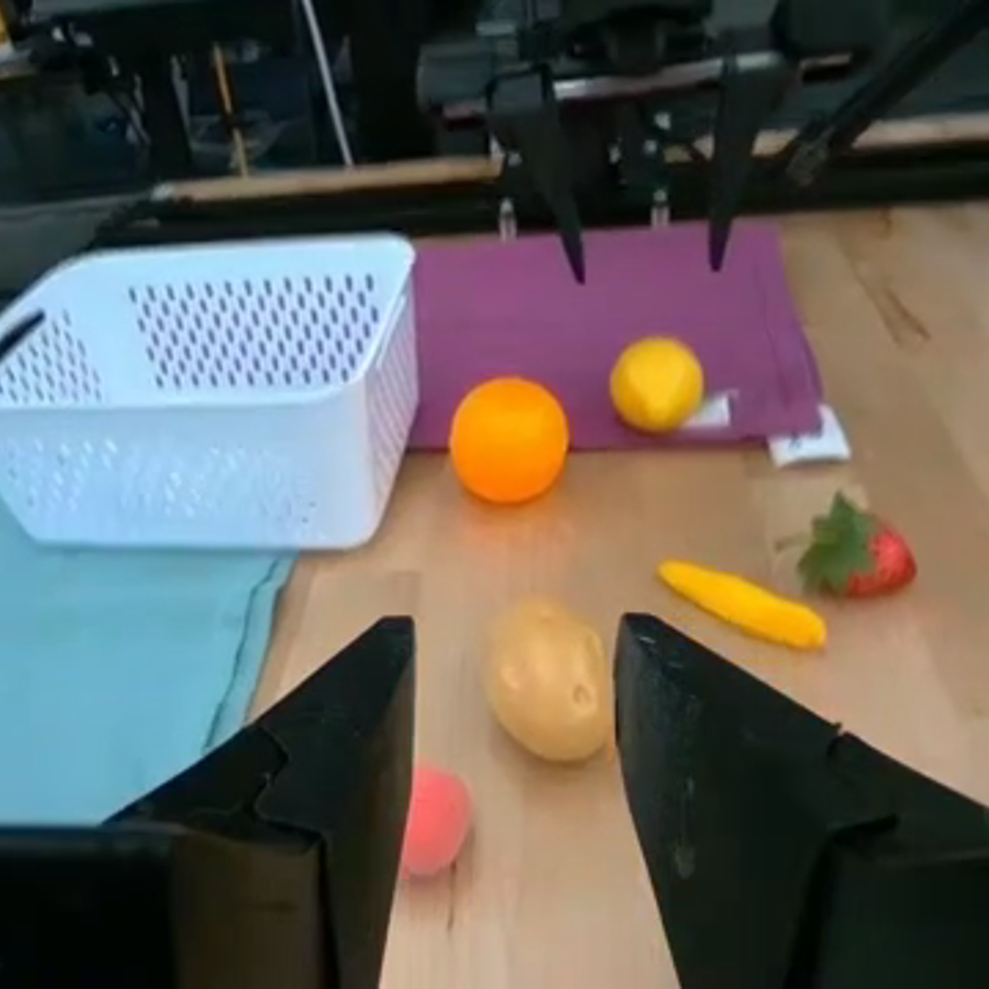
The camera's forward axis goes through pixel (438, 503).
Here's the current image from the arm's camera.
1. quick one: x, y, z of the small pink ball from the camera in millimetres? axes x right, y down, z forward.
(0, 88, 256)
